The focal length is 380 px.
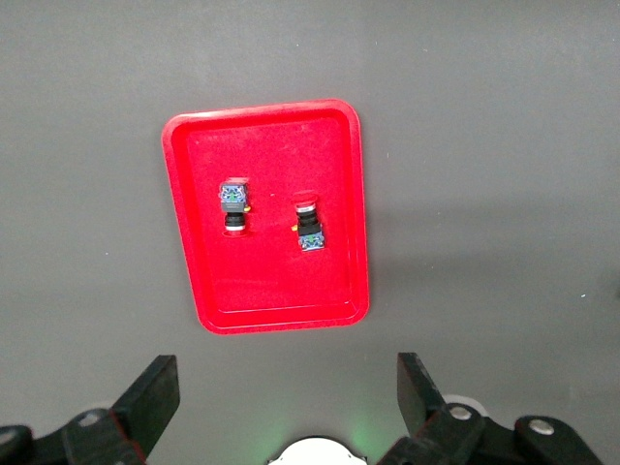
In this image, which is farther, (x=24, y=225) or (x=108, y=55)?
(x=24, y=225)

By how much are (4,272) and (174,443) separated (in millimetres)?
415

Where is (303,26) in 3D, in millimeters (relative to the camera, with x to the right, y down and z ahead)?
(-12, -272, 483)

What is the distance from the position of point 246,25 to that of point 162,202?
272mm

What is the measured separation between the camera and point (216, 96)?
509 mm

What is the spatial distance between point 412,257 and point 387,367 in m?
0.20

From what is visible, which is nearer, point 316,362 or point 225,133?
point 225,133

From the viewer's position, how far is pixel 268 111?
497 millimetres

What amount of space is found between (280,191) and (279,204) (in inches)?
0.80

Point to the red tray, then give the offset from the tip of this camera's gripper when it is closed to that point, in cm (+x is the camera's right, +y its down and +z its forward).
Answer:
(193,193), offset (-16.4, -12.5, 38.2)

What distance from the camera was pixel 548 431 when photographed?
9.4 cm

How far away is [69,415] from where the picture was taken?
67.5 cm

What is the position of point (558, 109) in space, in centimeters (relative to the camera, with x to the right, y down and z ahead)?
(33.7, -17.4, 51.0)

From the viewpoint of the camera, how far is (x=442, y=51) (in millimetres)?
490

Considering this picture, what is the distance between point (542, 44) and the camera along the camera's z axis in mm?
486

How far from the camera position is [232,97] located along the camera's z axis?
0.51 meters

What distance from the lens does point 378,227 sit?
0.56m

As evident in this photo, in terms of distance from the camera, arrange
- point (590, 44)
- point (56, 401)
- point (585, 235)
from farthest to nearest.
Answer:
1. point (56, 401)
2. point (585, 235)
3. point (590, 44)
